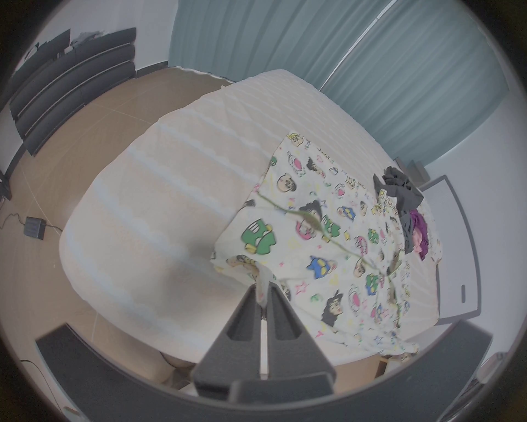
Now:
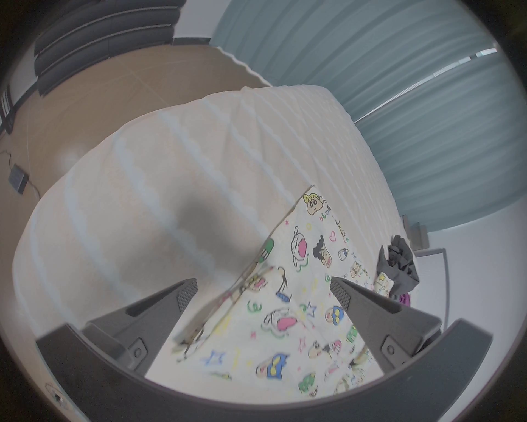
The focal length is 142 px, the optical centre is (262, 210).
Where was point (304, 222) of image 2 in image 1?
[293, 150]
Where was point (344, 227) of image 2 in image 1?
[326, 153]
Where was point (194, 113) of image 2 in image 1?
[200, 106]
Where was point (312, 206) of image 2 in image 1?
[295, 141]
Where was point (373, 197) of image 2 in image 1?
[352, 139]
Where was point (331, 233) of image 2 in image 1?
[317, 156]
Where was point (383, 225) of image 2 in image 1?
[371, 161]
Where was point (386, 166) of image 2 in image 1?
[362, 117]
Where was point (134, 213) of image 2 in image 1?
[188, 152]
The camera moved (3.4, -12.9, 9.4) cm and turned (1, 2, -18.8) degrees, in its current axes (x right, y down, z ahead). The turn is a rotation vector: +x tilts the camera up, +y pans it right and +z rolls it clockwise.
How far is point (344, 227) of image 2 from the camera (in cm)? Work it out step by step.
In image 1: (326, 153)
Lens distortion: too large to triangulate
Estimated depth ≈ 30.4 cm
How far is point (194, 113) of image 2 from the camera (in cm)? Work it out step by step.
In image 1: (200, 106)
Lens distortion: too large to triangulate
Estimated depth ≈ 17.7 cm
